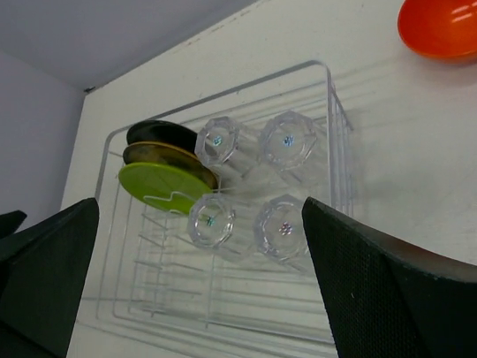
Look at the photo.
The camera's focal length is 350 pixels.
Question: Lateral shift needed to align the end effector with the rack at pixel column 168, row 293? Give it in mm.
Answer: 51 to the left

Question: After a 70 millimeters push forward along its pointing axis, is the end effector still shy of the rack at pixel column 168, row 293? Yes or no?
Answer: yes

Question: How far ahead, along the approach direction, is the green plate at pixel column 160, row 186 from the gripper fingers? Give it in mm.
Answer: 198

Question: Is the bowl at pixel column 438, row 11 less than 220 millimeters away from the gripper tips or not? Yes or no?
Answer: no

Question: left/right distance from the fingertips to the black plate at pixel column 160, row 131
Give it in mm.
Answer: 55 to the left

